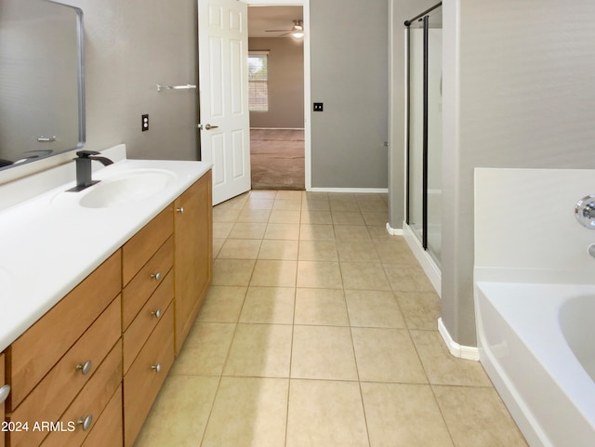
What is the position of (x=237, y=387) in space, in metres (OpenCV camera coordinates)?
(-0.25, 0.69, 1.98)

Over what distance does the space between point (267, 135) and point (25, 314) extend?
37.2 feet

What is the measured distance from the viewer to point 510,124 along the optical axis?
6.62ft

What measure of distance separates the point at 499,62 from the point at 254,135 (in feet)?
34.1

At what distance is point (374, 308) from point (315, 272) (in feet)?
2.12

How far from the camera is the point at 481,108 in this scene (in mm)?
2016

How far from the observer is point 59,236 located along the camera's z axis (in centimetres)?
139

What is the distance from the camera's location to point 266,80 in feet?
42.5

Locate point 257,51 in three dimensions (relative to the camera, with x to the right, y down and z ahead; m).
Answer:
(-1.07, -4.56, 12.62)

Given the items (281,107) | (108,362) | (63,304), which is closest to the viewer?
(63,304)

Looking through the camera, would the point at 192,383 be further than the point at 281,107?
No

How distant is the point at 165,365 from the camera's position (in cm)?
189

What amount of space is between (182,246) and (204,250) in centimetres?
50

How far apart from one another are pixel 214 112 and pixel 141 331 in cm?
357

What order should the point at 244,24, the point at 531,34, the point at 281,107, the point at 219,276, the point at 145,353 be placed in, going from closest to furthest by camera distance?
the point at 145,353
the point at 531,34
the point at 219,276
the point at 244,24
the point at 281,107

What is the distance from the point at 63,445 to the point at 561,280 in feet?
6.46

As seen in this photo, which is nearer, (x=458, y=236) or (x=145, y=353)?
(x=145, y=353)

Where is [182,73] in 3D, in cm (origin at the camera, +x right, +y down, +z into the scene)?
(-101, -131, 418)

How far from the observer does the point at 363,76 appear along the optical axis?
18.0 ft

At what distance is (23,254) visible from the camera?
1248 millimetres

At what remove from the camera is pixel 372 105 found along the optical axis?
5.55 metres

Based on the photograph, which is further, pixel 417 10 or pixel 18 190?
pixel 417 10

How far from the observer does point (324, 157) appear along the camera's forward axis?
5.72 meters
